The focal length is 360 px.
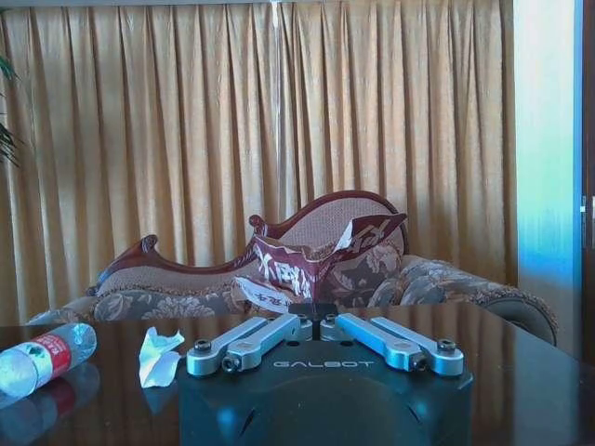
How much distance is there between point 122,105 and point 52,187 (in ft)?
2.33

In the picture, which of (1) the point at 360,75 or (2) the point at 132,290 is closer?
(2) the point at 132,290

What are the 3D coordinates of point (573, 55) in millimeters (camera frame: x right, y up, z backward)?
(1293, 789, -1677)

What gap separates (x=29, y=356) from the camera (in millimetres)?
460

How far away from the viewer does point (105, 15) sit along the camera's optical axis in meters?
2.34

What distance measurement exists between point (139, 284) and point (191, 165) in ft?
3.14

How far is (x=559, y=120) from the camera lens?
1.78 metres

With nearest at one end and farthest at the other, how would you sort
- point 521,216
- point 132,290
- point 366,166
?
point 132,290, point 521,216, point 366,166

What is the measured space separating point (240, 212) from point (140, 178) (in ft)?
2.29

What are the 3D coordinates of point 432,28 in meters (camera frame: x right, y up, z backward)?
(0.958, 1.361, -2.492)

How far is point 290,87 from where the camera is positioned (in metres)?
2.43

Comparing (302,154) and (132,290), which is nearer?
(132,290)

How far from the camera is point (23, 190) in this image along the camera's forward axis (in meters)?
2.38

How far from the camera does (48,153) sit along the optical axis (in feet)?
7.78

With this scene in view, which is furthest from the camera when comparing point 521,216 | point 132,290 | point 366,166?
point 366,166

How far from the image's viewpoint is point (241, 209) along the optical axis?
97.19 inches

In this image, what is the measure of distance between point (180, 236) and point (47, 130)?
1.10 metres

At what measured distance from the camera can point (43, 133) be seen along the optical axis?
2.36m

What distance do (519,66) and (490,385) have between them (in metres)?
2.23

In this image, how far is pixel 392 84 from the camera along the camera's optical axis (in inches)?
98.09

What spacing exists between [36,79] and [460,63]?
2835 millimetres

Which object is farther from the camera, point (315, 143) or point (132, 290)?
point (315, 143)

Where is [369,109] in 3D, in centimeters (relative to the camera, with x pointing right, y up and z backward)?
(52.0, 79.9, -249.5)
